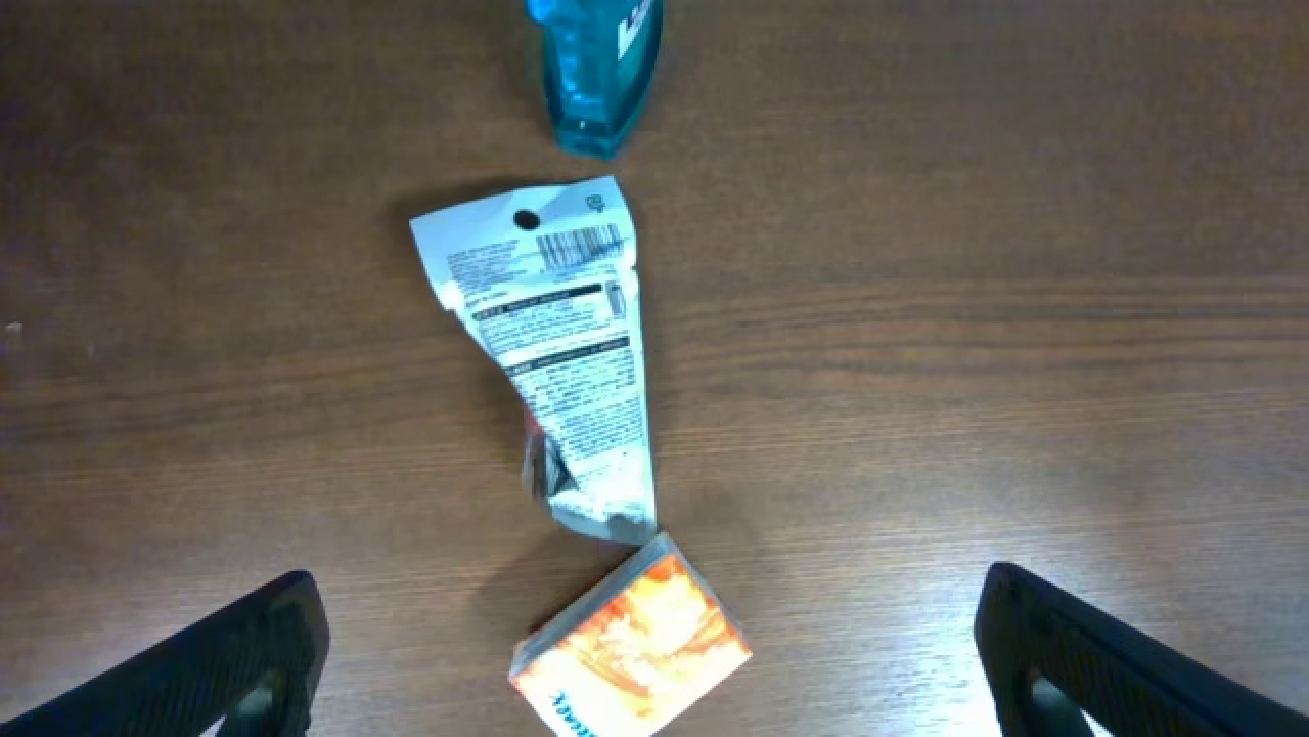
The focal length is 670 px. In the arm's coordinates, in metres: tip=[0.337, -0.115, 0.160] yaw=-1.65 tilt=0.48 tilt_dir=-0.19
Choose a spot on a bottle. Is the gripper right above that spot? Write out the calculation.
Bottle: pixel (588, 78)
Spot straight below the gripper: (628, 471)
Offset right in the image ≈ -0.015 m
Offset up in the image ≈ 0.121 m
Image right, in the arm's axes = (cos(yaw), sin(yaw)) = (cos(-1.65), sin(-1.65)) = (-0.079, -0.997)
Image up, in the arm's axes = (-sin(yaw), cos(yaw)) = (0.997, -0.079)
Move = offset right × image right + offset up × image up = -0.015 × (-0.079, -0.997) + 0.121 × (0.997, -0.079) = (0.122, 0.005) m
New position = tip + move = (0.337, -0.115) + (0.122, 0.005) = (0.459, -0.110) m
Length of the move = √(0.122² + 0.005²) = 0.122 m
Lined up (within 0.02 m)? 0.122 ≥ 0.02, so no
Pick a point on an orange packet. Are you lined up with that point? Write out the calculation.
Orange packet: pixel (643, 643)
Spot straight below the gripper: (628, 471)
Offset right in the image ≈ 0.006 m
Offset up in the image ≈ -0.060 m
Image right, in the arm's axes = (cos(yaw), sin(yaw)) = (cos(-1.65), sin(-1.65)) = (-0.079, -0.997)
Image up, in the arm's axes = (-sin(yaw), cos(yaw)) = (0.997, -0.079)
Move = offset right × image right + offset up × image up = 0.006 × (-0.079, -0.997) + (-0.060) × (0.997, -0.079) = (-0.060, -0.001) m
New position = tip + move = (0.337, -0.115) + (-0.060, -0.001) = (0.277, -0.116) m
Length of the move = √((-0.060)² + (-0.001)²) = 0.060 m
Lined up (within 0.02 m)? 0.060 ≥ 0.02, so no
